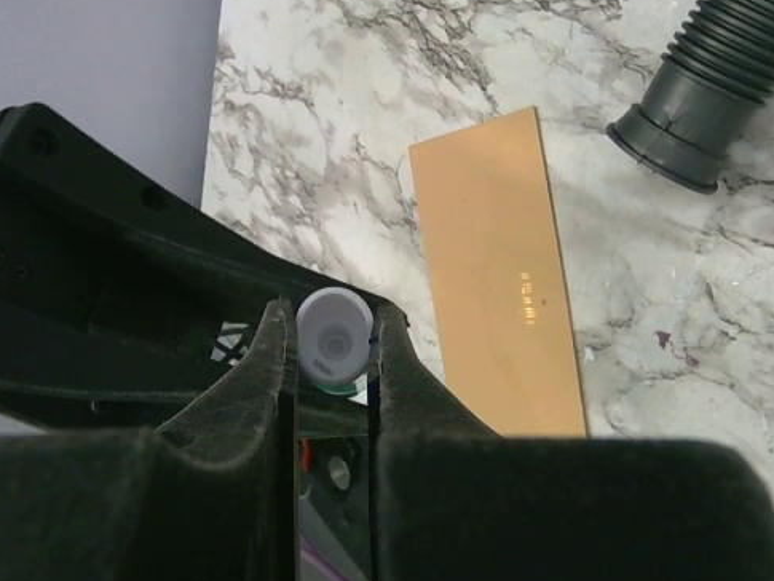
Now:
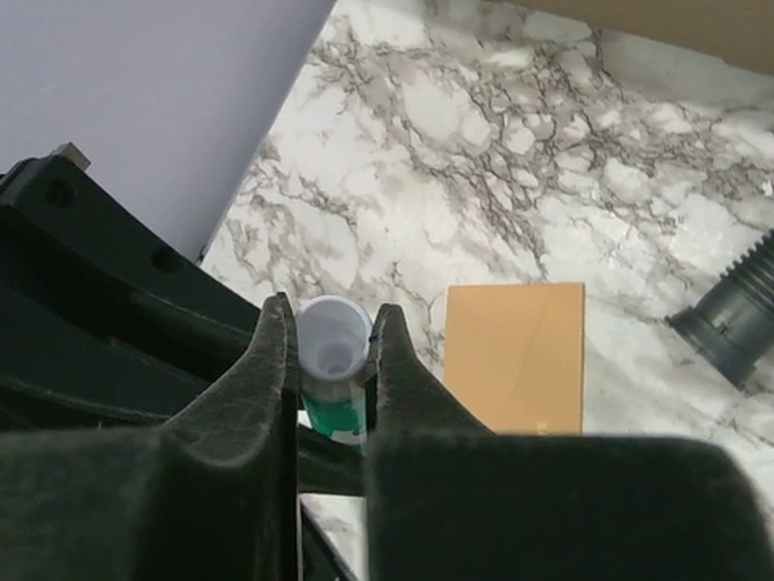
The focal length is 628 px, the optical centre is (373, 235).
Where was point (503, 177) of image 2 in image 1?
[432, 6]
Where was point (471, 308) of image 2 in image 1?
[433, 165]
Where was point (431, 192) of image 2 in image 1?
[370, 46]
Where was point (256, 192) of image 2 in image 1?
[225, 98]
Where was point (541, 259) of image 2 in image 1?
[488, 90]
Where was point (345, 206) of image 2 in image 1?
[300, 88]
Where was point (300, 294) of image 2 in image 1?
[287, 191]
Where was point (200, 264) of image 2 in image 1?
[199, 187]
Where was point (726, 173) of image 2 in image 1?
out of view
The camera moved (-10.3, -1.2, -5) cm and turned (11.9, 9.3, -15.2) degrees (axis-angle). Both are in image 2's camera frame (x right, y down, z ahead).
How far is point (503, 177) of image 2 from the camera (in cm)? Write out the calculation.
Match in image 1: (432, 6)
Lens distortion: small
Corrected for the turn = (432, 6) rotated by (-11.9, -9.3, 15.2) degrees = (368, 154)
Shift in x = 368 − 503 = -135 px
Pixels from centre = 368 − 373 = -5 px
Depth = (focal length × move right − pixels from centre × move ahead) / shift = (628 × (-10.3) − (-5) × (-5)) / (-135) = (-6468.4 − 25) / (-135) = -6493.4 / (-135) = 48.1 cm
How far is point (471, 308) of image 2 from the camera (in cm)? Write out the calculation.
Match in image 1: (433, 165)
Lens distortion: small
Corrected for the turn = (433, 165) rotated by (-11.9, -9.3, 15.2) degrees = (331, 299)
Shift in x = 331 − 471 = -140 px
Pixels from centre = 331 − 373 = -42 px
Depth = (focal length × move right − pixels from centre × move ahead) / shift = (628 × (-10.3) − (-42) × (-5)) / (-140) = (-6468.4 − 210) / (-140) = -6678.4 / (-140) = 47.7 cm
